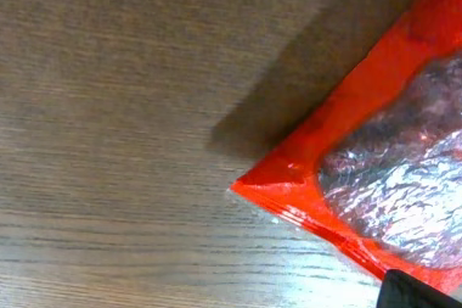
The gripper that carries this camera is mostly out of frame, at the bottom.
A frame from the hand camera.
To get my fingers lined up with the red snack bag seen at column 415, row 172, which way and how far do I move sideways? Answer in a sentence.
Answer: For the fingers to line up with the red snack bag seen at column 415, row 172, the hand should shift 75 mm right.
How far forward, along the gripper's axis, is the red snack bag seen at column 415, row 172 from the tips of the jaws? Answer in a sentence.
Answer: Along the tool axis, the red snack bag seen at column 415, row 172 sits beyond the tool tip by 42 mm.
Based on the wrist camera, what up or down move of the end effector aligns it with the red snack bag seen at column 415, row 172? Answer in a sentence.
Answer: The TCP, moving up or down in the tool frame to center on the red snack bag seen at column 415, row 172, needs to go 10 mm up.
